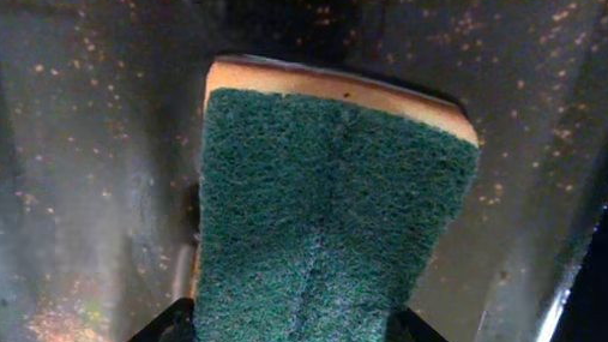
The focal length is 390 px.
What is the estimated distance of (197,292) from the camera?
0.271 ft

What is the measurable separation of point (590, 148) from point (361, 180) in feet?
0.23

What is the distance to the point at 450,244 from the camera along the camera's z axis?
0.361 feet

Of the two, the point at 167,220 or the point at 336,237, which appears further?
the point at 167,220

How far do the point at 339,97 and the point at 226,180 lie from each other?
0.03 m

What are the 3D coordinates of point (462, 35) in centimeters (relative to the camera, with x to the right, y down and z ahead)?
(3.6, -3.1, 9.1)

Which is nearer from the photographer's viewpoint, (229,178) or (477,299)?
(229,178)

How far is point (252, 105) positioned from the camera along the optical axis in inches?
2.68

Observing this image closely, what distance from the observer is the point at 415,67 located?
0.09m

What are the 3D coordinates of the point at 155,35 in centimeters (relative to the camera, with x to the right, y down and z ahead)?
(-3.4, -3.1, 8.8)

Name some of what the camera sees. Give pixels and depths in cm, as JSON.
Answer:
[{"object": "green-topped yellow sponge", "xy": [321, 241], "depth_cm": 7.9}]

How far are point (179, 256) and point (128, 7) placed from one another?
0.06 meters

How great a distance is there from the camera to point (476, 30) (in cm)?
9.1

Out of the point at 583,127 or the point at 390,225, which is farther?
the point at 583,127

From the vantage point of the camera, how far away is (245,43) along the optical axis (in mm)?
90

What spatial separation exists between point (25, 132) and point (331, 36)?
0.08 m

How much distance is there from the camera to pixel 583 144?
0.10 meters

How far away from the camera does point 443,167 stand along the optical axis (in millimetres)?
73
